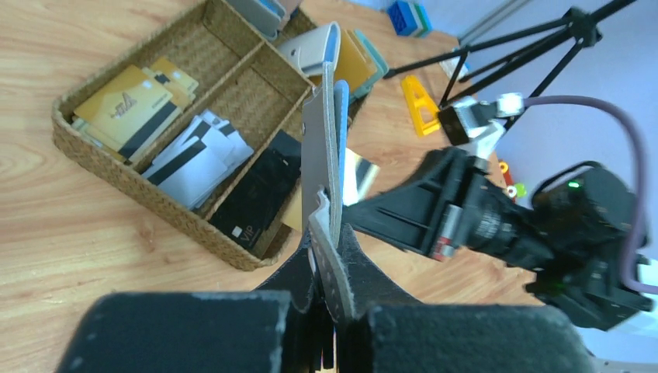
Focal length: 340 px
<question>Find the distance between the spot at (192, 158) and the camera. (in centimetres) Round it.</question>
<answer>38 centimetres</answer>
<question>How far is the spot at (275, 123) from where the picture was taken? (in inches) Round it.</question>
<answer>19 inches</answer>
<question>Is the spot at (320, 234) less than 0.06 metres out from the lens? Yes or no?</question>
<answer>no</answer>
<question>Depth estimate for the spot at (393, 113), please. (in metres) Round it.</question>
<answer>0.65 metres</answer>
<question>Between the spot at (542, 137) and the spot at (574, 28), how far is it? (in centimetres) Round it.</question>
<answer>34 centimetres</answer>
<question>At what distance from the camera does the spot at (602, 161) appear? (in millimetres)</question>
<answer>708 millimetres</answer>
